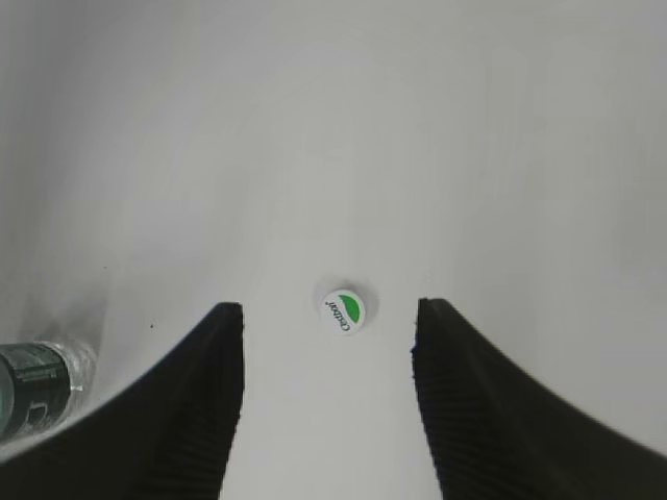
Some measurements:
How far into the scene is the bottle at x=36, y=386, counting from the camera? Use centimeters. About 29.4 cm
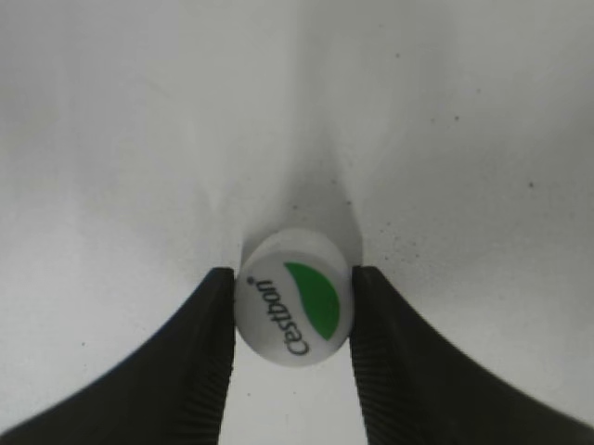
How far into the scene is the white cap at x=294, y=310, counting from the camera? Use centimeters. About 10.9 cm
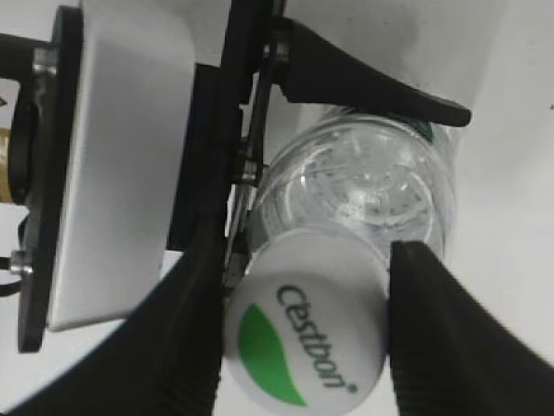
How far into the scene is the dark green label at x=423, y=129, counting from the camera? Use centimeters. About 19.7 cm
